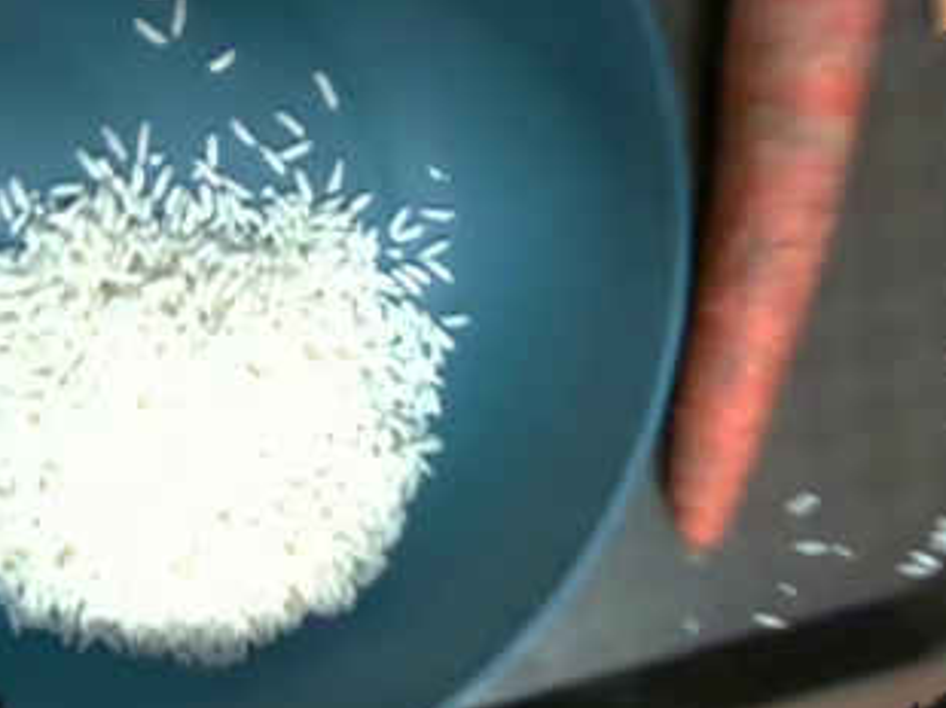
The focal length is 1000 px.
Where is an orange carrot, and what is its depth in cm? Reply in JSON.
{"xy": [804, 25], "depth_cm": 18.2}
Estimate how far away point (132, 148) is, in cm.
18.4
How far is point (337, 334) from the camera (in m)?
0.198
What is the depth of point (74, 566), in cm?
20.2
